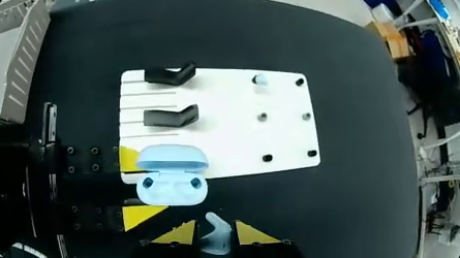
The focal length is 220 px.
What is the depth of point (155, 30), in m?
0.317
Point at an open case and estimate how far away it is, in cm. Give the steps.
Position in the image: (171, 174)
Edges: (144, 174), (200, 174)
Span in the image = 200 - 144 = 56 px
Real span ≈ 3.9 cm
Distance = focal length × real span / span in the image = 220 × 3.9 / 56 = 15.3 cm
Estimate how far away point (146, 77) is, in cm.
26.8
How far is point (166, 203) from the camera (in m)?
0.143
